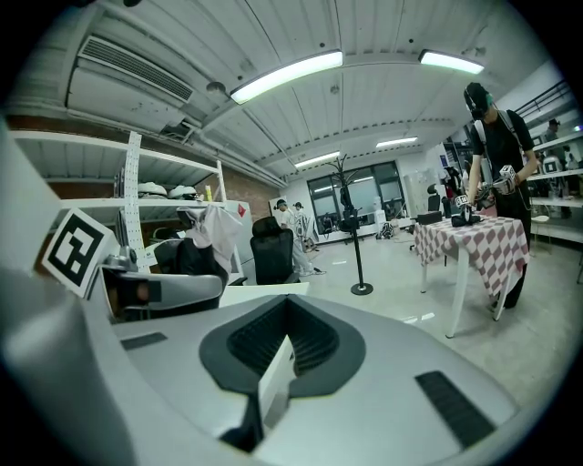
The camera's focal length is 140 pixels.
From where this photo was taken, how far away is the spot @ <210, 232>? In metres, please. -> Around 0.15 metres.
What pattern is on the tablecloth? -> It has a checkered pattern in white and a muted reddish-brown.
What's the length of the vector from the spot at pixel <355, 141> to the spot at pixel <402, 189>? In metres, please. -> Around 2.54 metres.
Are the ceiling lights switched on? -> Yes, the ceiling lights are on.
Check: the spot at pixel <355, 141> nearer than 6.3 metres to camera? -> Yes.
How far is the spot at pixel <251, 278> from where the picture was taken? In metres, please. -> Around 1.76 metres.
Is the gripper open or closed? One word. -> Open
